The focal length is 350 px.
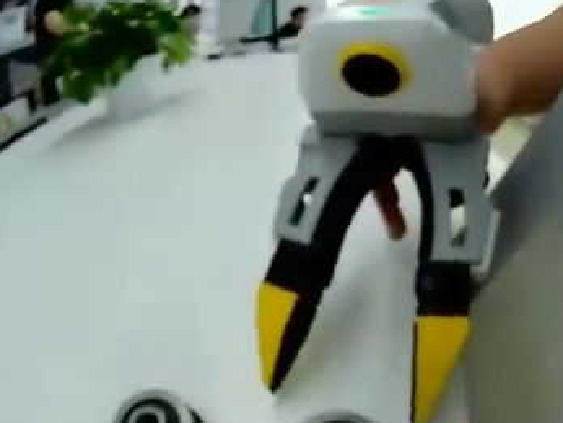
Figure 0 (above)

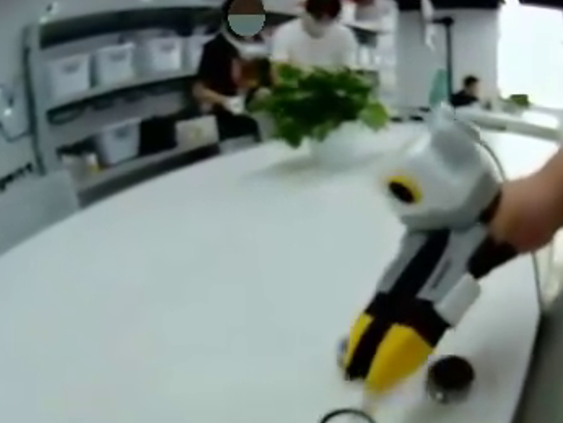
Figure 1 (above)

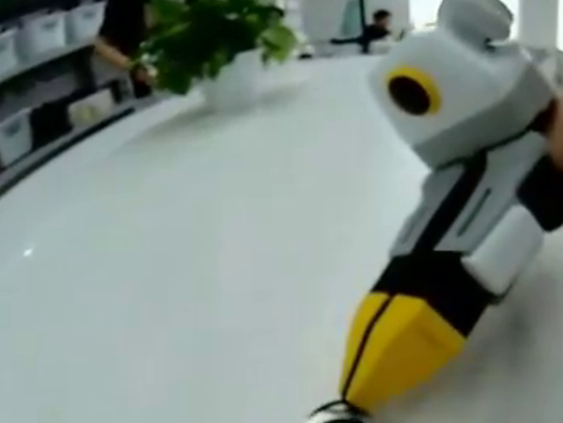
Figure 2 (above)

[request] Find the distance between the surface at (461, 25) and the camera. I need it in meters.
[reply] 0.119
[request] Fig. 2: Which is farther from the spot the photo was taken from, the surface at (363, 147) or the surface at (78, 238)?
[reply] surface at (363, 147)
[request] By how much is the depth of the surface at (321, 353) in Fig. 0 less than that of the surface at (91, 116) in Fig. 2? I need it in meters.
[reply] 1.819
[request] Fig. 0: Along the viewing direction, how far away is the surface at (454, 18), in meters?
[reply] 0.110
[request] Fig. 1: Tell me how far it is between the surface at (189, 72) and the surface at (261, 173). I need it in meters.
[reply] 1.497
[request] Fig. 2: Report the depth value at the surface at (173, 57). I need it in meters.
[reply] 0.654
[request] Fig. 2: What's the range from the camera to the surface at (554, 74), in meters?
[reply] 3.292
